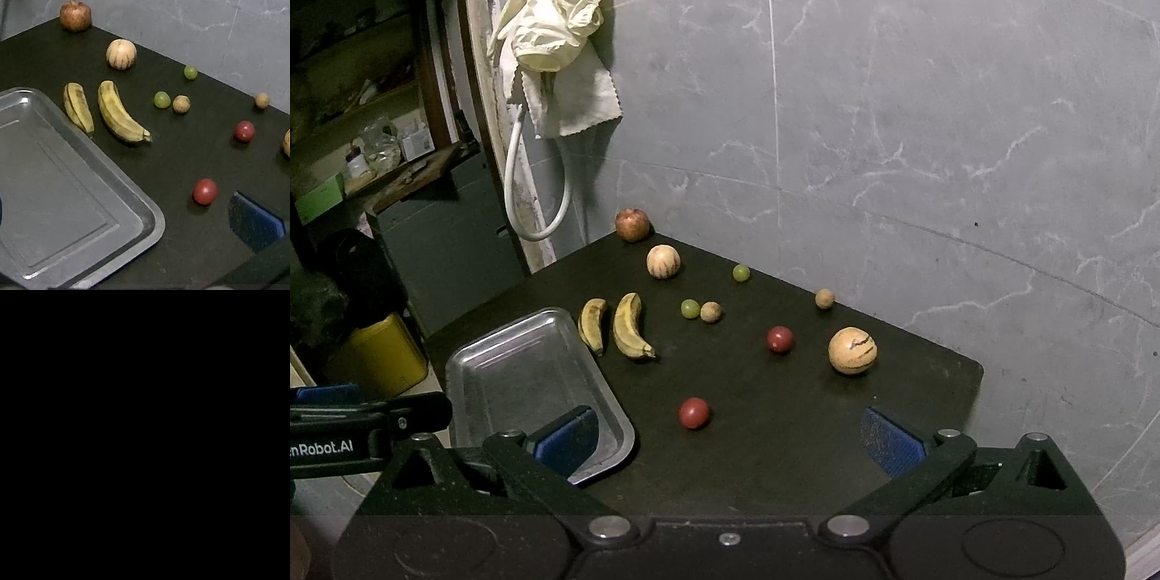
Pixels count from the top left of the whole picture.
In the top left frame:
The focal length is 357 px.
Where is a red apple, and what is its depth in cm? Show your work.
Position in the image: (76, 15)
Edges: (59, 16), (91, 16)
Apparent size = 91 - 59 = 32 px
True size ~ 6.3 cm
Depth = focal length * true size / apparent size = 357 * 6.3 / 32 = 70.3 cm
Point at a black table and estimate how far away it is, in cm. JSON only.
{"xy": [207, 244], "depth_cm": 36.5}
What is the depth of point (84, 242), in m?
0.35
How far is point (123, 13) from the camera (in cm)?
68.6
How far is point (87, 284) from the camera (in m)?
0.30
